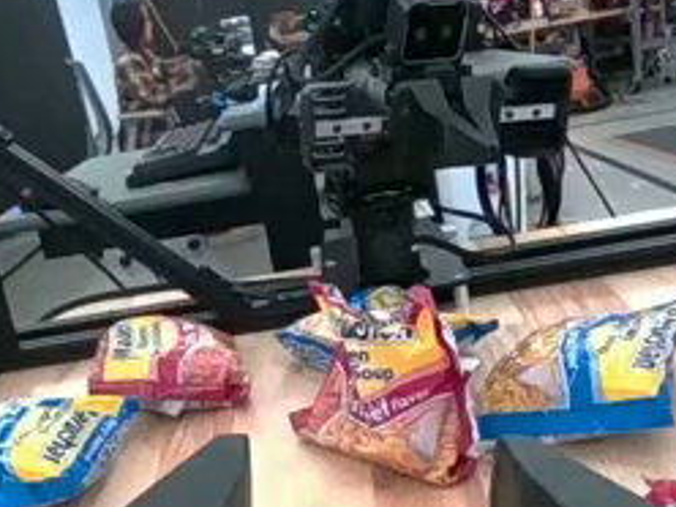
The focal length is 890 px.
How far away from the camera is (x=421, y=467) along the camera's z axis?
45.5 cm

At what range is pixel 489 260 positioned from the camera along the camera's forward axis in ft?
2.79

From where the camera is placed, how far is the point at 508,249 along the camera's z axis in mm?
865

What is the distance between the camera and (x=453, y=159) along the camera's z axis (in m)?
0.57

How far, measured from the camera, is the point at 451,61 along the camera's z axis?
0.59 metres

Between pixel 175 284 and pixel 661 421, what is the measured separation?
440mm

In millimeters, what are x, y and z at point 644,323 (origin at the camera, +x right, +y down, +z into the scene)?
(169, 40, 493)

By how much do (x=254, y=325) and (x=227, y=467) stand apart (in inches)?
26.60

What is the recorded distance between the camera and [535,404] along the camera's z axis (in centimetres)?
47.9

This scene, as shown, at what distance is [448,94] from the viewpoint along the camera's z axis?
1.900 ft

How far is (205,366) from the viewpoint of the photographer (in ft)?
1.98

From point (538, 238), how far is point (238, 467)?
82.9 cm

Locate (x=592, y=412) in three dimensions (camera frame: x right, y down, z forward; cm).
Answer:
(13.5, 8.6, 46.7)

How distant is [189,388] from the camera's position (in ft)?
1.94

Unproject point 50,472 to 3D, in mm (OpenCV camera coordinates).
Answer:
(-164, 125, 482)
